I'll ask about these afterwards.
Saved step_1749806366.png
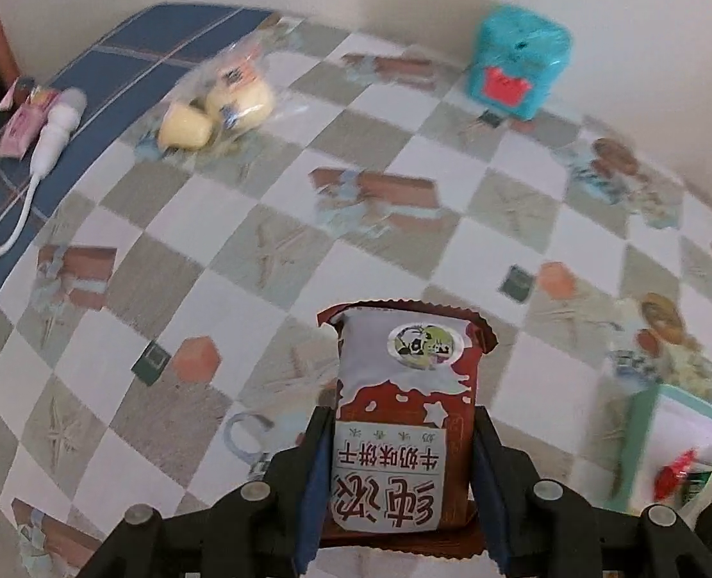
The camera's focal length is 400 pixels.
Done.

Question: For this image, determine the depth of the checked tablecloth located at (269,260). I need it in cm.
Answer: ~25.2 cm

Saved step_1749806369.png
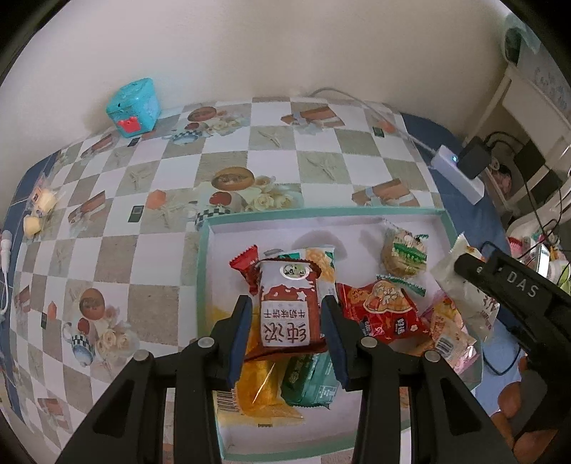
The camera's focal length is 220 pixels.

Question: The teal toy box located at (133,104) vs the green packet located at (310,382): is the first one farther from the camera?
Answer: yep

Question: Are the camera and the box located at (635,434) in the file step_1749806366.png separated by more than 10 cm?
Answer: yep

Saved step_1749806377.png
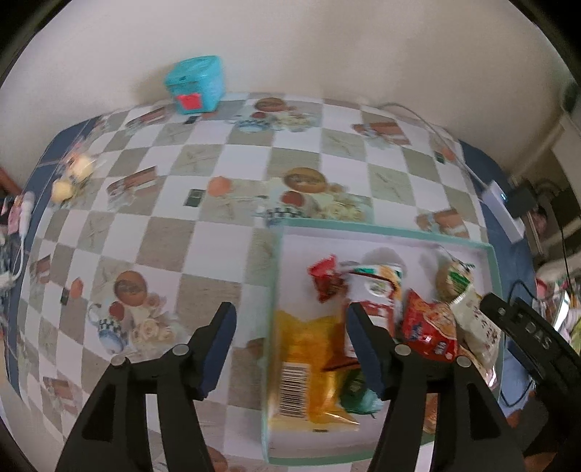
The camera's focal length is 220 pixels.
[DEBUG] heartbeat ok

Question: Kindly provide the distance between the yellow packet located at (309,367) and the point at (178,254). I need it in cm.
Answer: ~17.1 cm

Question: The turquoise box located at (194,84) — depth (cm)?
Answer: ~24.3 cm

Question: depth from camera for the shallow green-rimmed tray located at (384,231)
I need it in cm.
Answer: ~21.7 cm

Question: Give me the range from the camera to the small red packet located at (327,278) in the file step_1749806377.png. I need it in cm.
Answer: ~19.5 cm

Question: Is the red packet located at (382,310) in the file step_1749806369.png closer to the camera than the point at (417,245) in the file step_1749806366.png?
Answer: yep

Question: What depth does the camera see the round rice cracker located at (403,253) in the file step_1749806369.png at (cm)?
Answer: ~20.4 cm

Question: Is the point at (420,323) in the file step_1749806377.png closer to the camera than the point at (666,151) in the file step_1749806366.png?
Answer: yep

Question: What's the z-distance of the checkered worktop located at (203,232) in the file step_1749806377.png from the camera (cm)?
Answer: ~22.9 cm

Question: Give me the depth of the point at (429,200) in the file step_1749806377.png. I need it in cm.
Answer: ~26.3 cm

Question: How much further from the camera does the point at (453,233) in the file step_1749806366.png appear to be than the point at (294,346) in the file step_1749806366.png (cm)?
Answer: ~3.7 cm

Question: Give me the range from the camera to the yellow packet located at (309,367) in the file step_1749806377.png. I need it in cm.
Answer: ~14.5 cm

